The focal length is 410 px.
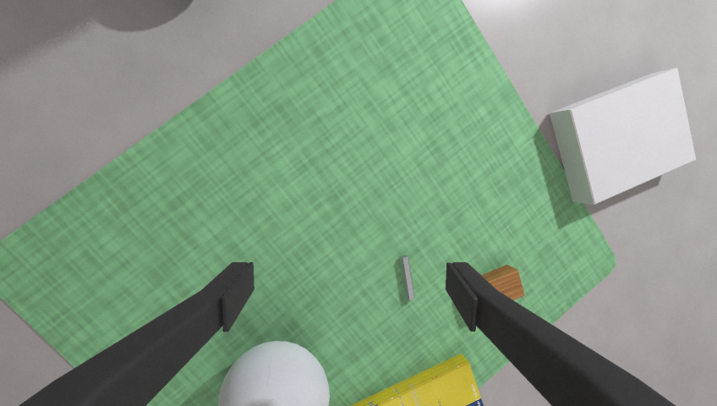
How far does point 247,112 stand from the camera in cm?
26.4

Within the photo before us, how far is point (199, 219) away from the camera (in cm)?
26.5

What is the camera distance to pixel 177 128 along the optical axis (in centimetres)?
25.7

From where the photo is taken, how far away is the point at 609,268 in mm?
336

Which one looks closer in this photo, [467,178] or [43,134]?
[43,134]

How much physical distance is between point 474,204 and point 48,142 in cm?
28.2

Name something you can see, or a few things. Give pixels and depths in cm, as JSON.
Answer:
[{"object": "block", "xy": [506, 281], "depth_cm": 29.9}, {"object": "ball", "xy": [276, 378], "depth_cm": 22.9}, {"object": "box", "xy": [624, 136], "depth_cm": 29.9}]

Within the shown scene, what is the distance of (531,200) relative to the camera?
0.315m

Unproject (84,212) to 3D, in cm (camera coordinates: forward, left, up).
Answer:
(25.1, 16.9, -0.6)

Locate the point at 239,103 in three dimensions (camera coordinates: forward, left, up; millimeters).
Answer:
(263, 77, 64)

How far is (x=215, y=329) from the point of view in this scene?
126 millimetres

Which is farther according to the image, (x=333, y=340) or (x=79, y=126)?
(x=333, y=340)

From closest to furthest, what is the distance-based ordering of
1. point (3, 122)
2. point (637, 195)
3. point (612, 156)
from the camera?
point (3, 122) → point (612, 156) → point (637, 195)

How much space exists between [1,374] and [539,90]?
1.345ft

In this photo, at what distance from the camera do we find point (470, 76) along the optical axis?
29.3cm

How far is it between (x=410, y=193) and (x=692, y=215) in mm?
257

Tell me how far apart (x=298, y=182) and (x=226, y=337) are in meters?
0.116

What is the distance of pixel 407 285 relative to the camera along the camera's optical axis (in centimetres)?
29.4
